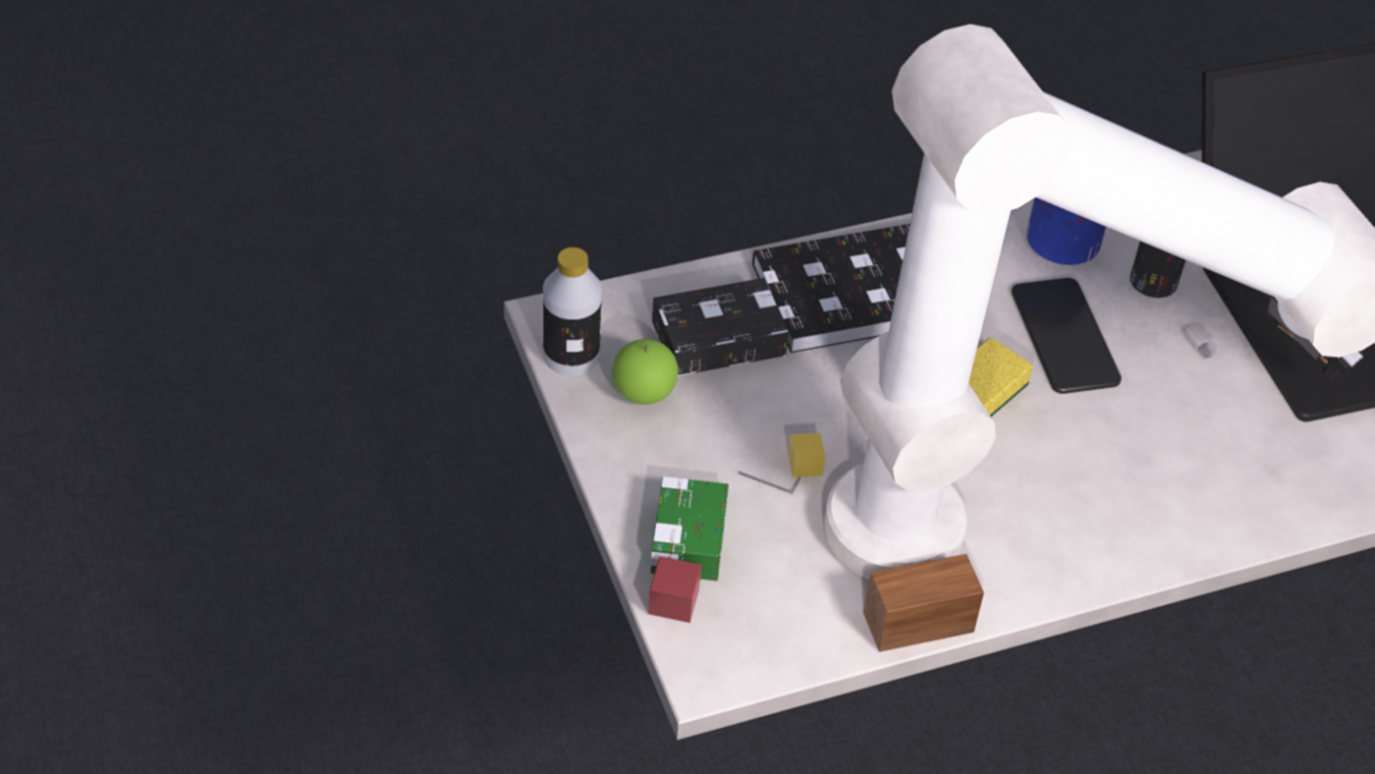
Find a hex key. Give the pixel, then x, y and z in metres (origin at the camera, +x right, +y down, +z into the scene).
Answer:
(771, 484), at (0.084, 0.098, 2.210)

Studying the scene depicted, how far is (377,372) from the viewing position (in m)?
3.45

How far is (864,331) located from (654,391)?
10.05 inches

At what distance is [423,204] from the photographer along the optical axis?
3.70 m

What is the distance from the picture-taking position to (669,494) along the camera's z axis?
214.7cm

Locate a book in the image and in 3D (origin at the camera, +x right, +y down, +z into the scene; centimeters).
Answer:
[835, 285], at (16.0, -11.0, 237.4)

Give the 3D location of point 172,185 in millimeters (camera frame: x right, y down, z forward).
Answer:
(-868, -340, 3704)

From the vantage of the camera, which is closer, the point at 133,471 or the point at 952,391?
the point at 952,391

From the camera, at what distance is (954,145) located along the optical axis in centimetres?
172.9

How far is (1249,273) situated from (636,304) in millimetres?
727

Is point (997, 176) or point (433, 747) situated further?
point (433, 747)

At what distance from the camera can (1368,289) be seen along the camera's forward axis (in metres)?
1.88

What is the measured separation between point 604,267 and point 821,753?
0.98m

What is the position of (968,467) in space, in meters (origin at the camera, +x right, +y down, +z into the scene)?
(0.261, 0.074, 2.042)

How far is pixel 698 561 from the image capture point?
2.11 m

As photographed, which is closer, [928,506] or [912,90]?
[912,90]

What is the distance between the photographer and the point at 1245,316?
7.836ft

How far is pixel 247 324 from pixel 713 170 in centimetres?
84.7

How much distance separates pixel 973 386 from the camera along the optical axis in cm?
227.4
